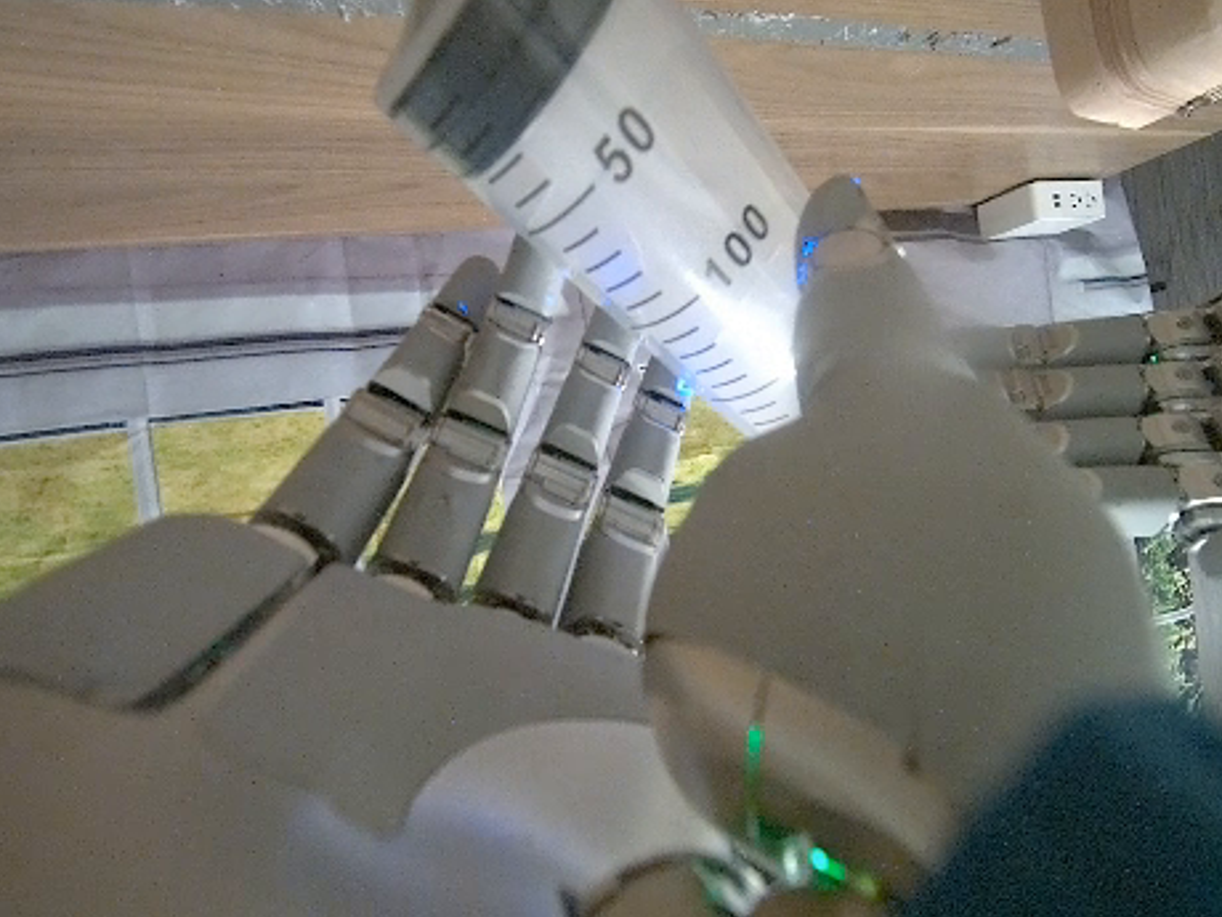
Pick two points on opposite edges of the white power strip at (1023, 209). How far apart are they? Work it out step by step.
Physical span ≈ 15.7 cm
Edges: (977, 214), (1104, 202)
Span in the image = sqrt((1104 - 977)^2 + (214 - 202)^2) = 128 px
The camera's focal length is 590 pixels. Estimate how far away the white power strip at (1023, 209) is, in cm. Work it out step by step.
Depth = focal length * physical span / span in the image = 590 * 15.7 / 128 = 72.4 cm
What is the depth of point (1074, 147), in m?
0.624
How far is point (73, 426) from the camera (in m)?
0.423
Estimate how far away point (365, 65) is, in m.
0.296
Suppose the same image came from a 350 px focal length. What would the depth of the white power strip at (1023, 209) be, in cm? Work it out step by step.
Depth = focal length * physical span / span in the image = 350 * 15.7 / 128 = 42.9 cm
